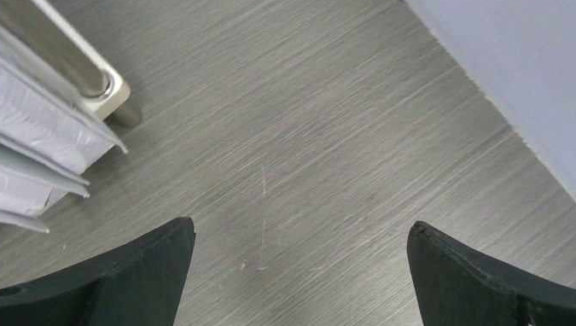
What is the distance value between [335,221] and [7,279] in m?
0.30

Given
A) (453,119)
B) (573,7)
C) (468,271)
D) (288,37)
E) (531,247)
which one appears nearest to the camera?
(468,271)

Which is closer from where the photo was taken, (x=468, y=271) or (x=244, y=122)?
(x=468, y=271)

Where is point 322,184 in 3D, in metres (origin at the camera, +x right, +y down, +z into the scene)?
(0.034, 0.021, 0.350)

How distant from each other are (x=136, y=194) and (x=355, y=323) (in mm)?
233

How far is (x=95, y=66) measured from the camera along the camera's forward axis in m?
0.29

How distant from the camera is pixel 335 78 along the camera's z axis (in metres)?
0.38

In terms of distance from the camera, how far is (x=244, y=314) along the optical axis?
1.042 ft

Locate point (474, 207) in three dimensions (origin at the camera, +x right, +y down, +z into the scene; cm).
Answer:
(17.7, 4.2, 33.7)

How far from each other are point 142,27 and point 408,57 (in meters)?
0.28

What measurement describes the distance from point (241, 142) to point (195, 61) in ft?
0.34

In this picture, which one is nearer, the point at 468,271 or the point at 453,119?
the point at 468,271

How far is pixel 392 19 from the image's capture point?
40.1cm

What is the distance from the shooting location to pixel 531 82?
334 mm

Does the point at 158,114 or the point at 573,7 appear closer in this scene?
the point at 573,7

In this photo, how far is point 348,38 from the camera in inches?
15.58

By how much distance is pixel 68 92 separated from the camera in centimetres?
23.6

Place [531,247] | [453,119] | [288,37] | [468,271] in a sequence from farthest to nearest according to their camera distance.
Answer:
[288,37]
[453,119]
[531,247]
[468,271]

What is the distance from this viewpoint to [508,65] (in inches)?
13.62

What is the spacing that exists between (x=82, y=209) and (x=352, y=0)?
349mm

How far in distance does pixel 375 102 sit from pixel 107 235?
28.6cm

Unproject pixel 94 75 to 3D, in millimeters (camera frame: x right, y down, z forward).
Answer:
(-143, -64, 282)

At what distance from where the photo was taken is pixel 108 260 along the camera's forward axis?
0.325 feet
